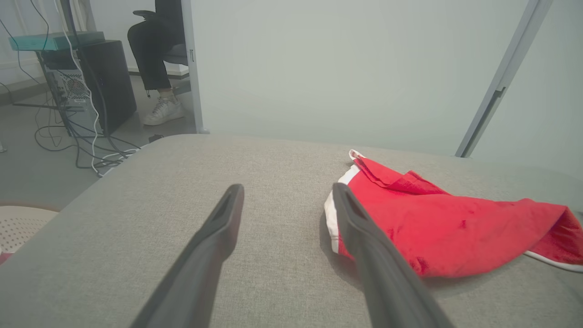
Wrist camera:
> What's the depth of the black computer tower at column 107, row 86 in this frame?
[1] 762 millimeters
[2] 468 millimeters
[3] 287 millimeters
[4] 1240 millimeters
4
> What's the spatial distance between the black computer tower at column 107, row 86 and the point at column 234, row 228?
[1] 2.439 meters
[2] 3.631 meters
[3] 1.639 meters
3
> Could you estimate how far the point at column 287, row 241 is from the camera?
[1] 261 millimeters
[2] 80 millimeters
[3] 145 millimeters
1
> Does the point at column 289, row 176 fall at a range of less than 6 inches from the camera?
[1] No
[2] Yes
1
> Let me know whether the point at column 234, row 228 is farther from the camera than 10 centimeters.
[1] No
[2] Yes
1
